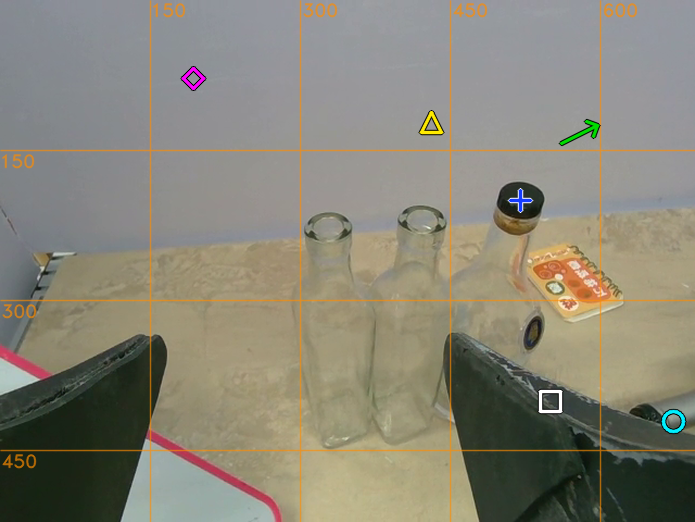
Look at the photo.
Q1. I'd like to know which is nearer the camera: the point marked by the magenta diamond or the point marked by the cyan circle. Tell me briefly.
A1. Closer: the point marked by the cyan circle

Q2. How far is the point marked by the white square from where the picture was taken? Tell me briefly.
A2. It's about 9 cm away.

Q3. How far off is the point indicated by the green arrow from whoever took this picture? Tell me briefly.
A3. Somewhere near 59 cm.

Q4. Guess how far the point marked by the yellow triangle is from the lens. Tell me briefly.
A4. Depth: 57 cm.

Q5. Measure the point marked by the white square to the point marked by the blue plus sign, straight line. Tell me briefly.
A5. I get 24 cm.

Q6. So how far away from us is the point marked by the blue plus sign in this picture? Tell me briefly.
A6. 31 cm.

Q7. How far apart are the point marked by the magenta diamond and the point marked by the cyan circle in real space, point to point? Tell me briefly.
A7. I'd say 57 cm.

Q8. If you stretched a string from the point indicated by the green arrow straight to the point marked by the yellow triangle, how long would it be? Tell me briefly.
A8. My estimate is 21 cm.

